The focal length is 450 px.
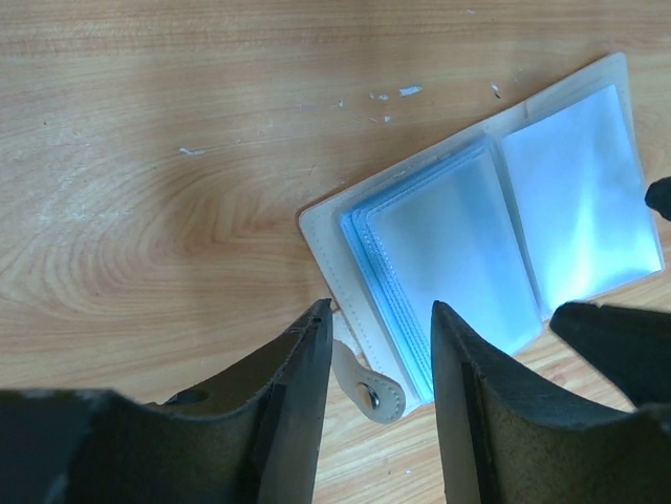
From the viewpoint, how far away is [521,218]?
7.40 inches

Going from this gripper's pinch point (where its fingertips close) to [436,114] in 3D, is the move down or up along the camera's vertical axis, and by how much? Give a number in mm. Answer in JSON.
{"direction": "up", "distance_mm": 71}

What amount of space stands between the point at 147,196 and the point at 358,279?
77 mm

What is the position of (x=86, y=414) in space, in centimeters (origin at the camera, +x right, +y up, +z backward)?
(-1.8, -1.1, -3.4)

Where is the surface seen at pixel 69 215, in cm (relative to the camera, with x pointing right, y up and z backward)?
(-7.8, 1.1, -14.3)

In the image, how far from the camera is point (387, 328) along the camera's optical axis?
181 mm

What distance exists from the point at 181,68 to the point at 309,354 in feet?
0.316

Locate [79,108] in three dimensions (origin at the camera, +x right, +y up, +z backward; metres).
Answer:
(-0.072, 0.041, -0.136)

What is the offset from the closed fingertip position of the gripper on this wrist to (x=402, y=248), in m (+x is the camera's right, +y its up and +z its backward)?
(0.011, 0.020, -0.023)

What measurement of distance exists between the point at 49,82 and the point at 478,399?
138mm

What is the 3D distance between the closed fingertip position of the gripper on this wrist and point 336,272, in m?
0.029

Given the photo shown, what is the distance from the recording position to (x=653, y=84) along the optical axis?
0.201 metres

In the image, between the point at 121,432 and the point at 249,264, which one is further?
the point at 249,264

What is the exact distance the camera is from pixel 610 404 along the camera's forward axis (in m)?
0.255

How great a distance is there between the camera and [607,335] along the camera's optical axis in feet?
0.375

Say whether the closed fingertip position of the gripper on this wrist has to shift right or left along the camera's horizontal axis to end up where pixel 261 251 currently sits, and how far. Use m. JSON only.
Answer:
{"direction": "left", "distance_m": 0.040}

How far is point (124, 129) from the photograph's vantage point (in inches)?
5.55

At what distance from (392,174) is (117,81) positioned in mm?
92

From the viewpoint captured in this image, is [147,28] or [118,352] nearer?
[147,28]

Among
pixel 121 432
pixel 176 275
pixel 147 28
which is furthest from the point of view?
pixel 176 275

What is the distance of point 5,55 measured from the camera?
128mm

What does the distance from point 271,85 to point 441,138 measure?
0.221ft

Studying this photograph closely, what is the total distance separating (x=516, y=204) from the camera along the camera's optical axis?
0.607 feet

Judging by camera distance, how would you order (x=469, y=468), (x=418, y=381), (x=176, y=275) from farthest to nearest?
(x=418, y=381) → (x=176, y=275) → (x=469, y=468)

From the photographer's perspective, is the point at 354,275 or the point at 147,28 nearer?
the point at 147,28

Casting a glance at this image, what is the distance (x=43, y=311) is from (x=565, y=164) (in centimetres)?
20.0

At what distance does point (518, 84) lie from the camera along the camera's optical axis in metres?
0.178
